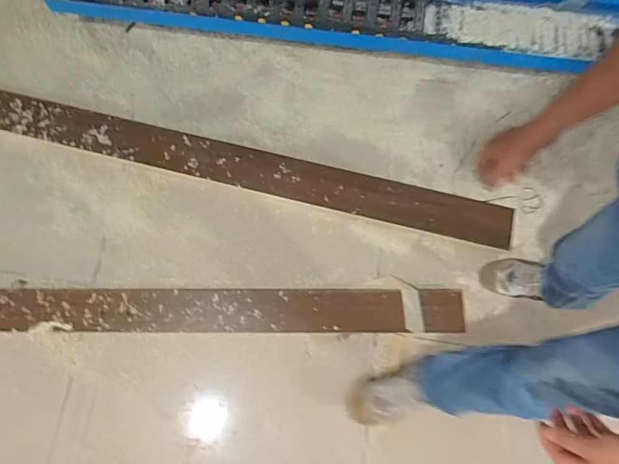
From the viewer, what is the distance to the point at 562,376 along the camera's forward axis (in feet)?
2.221

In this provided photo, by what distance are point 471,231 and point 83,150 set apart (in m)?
1.158

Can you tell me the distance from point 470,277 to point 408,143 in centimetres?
43.4

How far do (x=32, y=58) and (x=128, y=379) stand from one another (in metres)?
1.081

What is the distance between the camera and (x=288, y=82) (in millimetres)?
1366

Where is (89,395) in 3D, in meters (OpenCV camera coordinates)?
(-0.596, 0.443, 1.155)

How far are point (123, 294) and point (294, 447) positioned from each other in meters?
0.622

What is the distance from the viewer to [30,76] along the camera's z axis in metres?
1.376

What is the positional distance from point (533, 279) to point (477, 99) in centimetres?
57.6

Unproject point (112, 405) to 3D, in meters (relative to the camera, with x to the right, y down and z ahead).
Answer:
(-0.531, 0.467, 1.151)

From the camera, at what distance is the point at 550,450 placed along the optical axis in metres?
0.564

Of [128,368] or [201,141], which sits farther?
[201,141]

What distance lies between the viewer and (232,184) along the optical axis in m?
1.251

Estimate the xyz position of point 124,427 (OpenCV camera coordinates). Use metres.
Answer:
(-0.493, 0.521, 1.140)

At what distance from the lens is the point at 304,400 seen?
1217 millimetres

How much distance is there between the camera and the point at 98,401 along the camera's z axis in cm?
115.3

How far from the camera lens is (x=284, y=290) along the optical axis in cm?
121.7

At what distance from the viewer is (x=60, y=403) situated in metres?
1.151

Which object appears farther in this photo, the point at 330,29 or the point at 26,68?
the point at 26,68

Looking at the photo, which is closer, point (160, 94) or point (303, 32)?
point (303, 32)

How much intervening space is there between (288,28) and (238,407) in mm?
1053
